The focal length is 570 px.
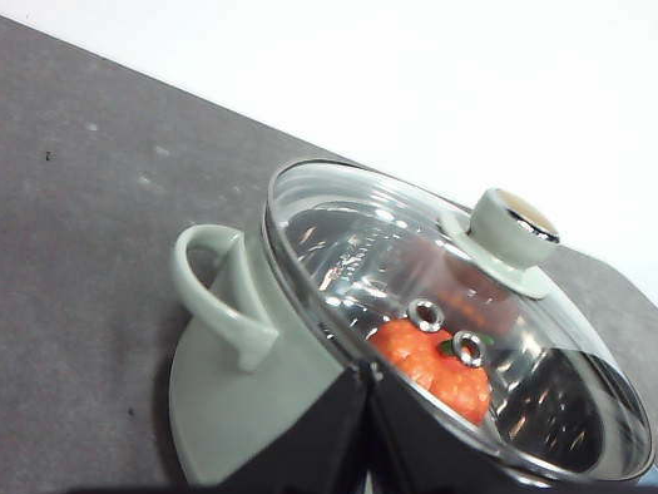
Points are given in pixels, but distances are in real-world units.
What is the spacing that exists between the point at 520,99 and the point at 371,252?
1.987ft

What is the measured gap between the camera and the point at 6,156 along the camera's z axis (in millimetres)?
453

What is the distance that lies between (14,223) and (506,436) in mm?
354

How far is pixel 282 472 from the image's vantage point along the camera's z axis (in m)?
0.081

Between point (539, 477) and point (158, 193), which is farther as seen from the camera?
point (158, 193)

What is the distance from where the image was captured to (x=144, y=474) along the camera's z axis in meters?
0.294

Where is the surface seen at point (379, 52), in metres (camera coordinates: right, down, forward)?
(0.069, -0.266, 0.781)

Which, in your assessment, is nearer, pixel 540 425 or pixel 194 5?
pixel 540 425

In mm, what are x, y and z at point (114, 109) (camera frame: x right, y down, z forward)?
(-219, -141, 607)

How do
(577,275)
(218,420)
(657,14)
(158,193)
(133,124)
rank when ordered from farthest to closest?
(577,275) > (657,14) > (133,124) > (158,193) > (218,420)

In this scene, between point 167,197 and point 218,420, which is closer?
point 218,420

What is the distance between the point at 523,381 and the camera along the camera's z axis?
371 mm

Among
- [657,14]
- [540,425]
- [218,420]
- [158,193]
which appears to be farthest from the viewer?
[657,14]

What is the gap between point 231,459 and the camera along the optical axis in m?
0.252

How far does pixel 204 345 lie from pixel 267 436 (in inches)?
2.38

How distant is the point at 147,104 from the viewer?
658 mm

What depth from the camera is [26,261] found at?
1.229 ft

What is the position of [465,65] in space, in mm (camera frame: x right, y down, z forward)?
(199, -264, 825)

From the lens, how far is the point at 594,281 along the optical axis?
3.276ft

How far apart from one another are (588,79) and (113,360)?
837 mm

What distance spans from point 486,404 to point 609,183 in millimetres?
868

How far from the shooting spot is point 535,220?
0.278 meters
